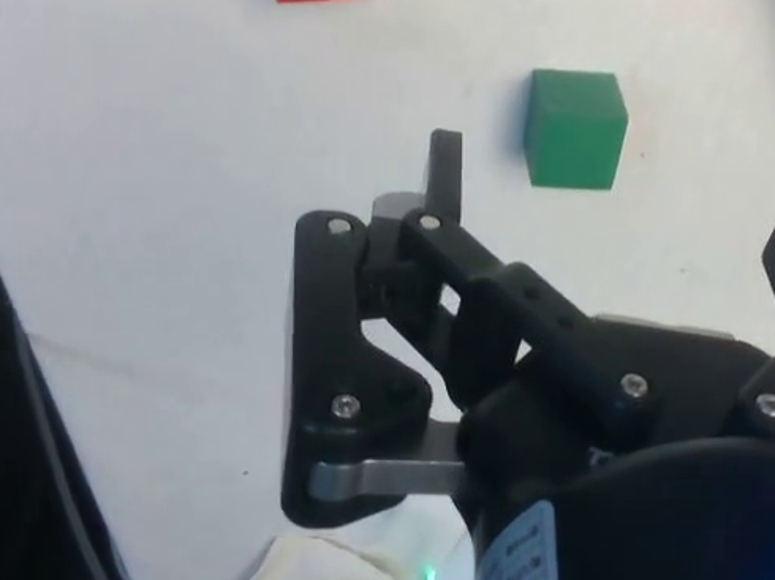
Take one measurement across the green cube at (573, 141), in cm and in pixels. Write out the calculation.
Physical size ≈ 6.9 cm
Endpoints: (571, 188), (578, 72)
Apparent size = √((578 − 571)² + (188 − 72)²) = 116 px
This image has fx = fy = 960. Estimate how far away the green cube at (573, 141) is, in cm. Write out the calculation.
Distance = focal length × physical size ÷ apparent size = 960 × 6.9 ÷ 116 = 57.1 cm
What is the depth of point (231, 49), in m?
0.54
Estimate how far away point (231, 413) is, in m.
0.74
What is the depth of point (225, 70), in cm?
55.2
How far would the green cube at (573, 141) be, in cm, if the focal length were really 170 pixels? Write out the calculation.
Distance = focal length × physical size ÷ apparent size = 170 × 6.9 ÷ 116 = 10.1 cm
